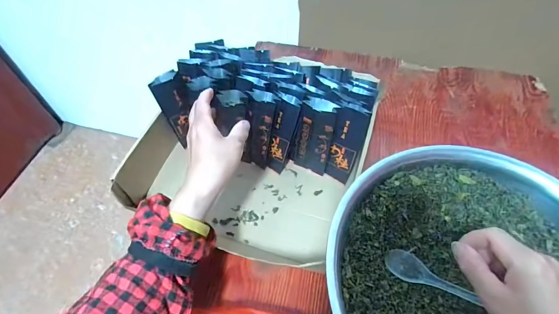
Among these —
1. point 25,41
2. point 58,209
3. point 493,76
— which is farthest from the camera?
point 25,41

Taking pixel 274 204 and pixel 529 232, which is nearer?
pixel 529 232

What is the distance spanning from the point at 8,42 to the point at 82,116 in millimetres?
424

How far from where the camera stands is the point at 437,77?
638mm

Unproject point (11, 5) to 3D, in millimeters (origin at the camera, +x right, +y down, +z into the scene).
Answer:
(-963, -543, 1124)

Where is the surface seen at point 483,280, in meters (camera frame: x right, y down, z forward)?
(0.190, 0.115, 0.292)

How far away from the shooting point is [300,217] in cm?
47.4

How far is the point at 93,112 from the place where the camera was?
1.569 metres

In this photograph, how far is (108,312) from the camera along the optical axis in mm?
283

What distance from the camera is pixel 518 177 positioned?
39.6cm

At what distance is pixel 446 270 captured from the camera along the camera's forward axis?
1.261ft

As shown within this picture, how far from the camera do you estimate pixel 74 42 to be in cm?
140.3

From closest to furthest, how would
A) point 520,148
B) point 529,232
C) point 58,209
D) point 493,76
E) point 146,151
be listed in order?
1. point 529,232
2. point 146,151
3. point 520,148
4. point 493,76
5. point 58,209

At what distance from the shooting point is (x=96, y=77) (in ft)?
5.060

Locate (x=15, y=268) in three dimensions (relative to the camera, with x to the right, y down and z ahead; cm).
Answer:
(-78.9, 33.4, 93.6)

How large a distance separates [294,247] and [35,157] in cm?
114.9

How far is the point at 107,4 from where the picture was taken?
1458 millimetres

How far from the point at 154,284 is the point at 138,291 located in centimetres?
1.6

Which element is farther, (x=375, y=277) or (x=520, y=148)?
(x=520, y=148)

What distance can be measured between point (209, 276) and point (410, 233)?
0.895 feet

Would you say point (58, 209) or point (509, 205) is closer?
point (509, 205)

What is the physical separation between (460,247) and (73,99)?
1.674 m

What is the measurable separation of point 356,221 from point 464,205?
136 mm
